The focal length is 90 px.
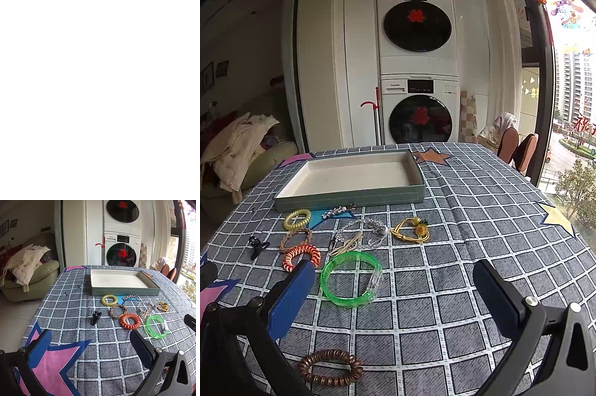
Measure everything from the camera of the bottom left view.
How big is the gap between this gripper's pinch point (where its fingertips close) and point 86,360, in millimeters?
79

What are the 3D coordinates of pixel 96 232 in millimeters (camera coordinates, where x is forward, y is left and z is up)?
(1157, -3, 997)

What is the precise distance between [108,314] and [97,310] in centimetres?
3.5

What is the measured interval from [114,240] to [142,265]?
2.114 ft

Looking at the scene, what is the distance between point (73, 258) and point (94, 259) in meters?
0.423

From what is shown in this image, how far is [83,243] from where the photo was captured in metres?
1.002

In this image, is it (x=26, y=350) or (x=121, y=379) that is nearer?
(x=26, y=350)

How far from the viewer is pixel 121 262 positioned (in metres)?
1.398

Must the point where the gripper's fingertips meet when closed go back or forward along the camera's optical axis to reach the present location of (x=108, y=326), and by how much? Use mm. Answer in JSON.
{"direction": "forward", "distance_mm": 91}

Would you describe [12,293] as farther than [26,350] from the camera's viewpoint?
Yes

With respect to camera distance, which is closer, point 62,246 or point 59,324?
point 59,324

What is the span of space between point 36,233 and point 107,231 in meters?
1.619

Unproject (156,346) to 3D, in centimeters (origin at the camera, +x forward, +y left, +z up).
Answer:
(16.6, -14.1, -11.1)

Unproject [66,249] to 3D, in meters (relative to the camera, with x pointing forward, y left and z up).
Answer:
(1.042, 0.393, 0.636)

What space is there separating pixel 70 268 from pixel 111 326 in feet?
1.667

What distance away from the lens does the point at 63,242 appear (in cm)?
98.9

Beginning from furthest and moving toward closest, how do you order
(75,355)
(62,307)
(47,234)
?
1. (47,234)
2. (62,307)
3. (75,355)

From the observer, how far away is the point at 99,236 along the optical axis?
1197mm

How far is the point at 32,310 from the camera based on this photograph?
0.987m

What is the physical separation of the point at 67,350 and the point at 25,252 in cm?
124.6

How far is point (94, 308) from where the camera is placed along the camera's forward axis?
272 millimetres

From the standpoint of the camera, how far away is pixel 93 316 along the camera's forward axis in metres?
0.243

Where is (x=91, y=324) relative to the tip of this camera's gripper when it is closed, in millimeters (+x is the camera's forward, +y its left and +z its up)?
(96, 5, -25)

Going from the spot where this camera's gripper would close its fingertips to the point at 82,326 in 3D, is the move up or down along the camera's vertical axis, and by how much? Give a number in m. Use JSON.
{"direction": "down", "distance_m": 0.026}

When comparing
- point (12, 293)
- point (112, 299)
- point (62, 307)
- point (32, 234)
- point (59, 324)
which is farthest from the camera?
point (32, 234)

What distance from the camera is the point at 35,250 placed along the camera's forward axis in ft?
2.905

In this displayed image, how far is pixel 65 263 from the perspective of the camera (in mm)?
1169
